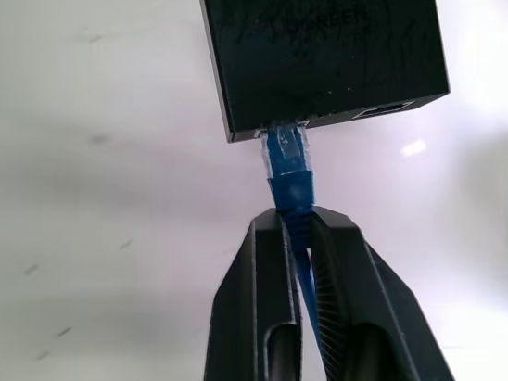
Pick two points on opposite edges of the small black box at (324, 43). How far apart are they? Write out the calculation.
Actual span: about 5.4 cm
Opposite edges: (214, 64), (437, 22)
Apparent span = sqrt((437 - 214)^2 + (64 - 22)^2) = 227 px
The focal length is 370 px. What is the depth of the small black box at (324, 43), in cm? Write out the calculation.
Distance = focal length * actual span / apparent span = 370 * 5.4 / 227 = 8.8 cm
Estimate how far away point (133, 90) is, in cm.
11.7
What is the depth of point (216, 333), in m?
0.064
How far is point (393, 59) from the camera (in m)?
0.086
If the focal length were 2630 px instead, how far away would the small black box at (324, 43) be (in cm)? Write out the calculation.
Distance = focal length * actual span / apparent span = 2630 * 5.4 / 227 = 62.6 cm
